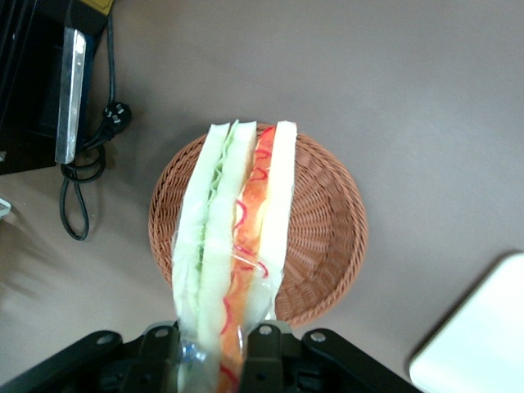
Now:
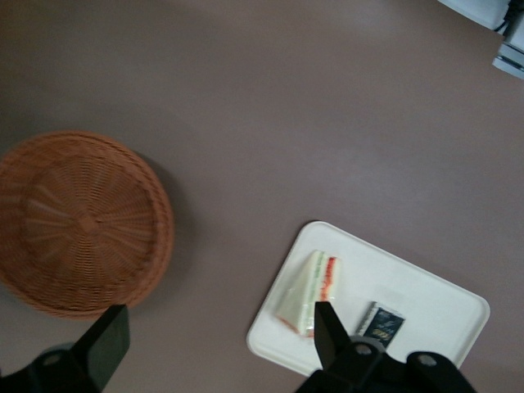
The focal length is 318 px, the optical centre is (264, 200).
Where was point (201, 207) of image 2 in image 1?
[386, 221]
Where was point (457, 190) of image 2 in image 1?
out of view
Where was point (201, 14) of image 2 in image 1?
out of view
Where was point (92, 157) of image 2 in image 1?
hidden
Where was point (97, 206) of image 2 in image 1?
hidden
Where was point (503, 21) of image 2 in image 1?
out of view
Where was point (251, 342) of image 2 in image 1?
[411, 371]
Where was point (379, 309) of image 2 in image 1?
out of view
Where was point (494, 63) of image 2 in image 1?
out of view
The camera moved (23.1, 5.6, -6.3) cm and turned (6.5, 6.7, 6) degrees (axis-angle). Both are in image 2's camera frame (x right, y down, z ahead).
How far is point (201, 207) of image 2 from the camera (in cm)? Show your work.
Same point in image 1: (386, 221)
Lens distortion: small
With the camera's turn undone = (386, 221) rotated by (-6.5, -6.7, -6) degrees = (349, 245)
Shift in x = 349 - 201 = 148 px
Pixels from centre = 349 - 264 = 85 px
Depth = (focal length · move right - pixels from centre · move ahead) / shift = (318 · 23.1 - 85 · (-6.3)) / 148 = (7345.8 - (-535.5)) / 148 = 7881.3 / 148 = 53.3 cm
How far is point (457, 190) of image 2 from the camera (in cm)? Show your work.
Same point in image 1: out of view, so can't triangulate
Depth ≈ 54.2 cm
